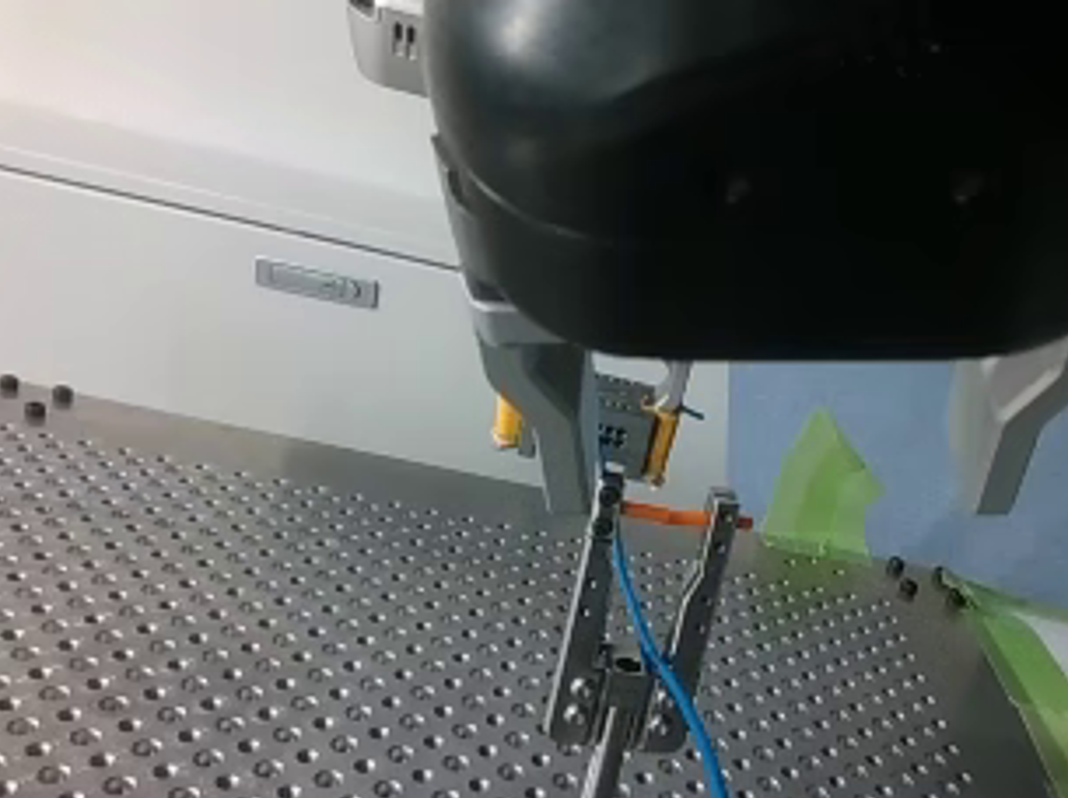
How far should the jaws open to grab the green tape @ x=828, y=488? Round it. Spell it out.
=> seven centimetres
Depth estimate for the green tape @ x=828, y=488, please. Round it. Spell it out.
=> sixty-eight centimetres
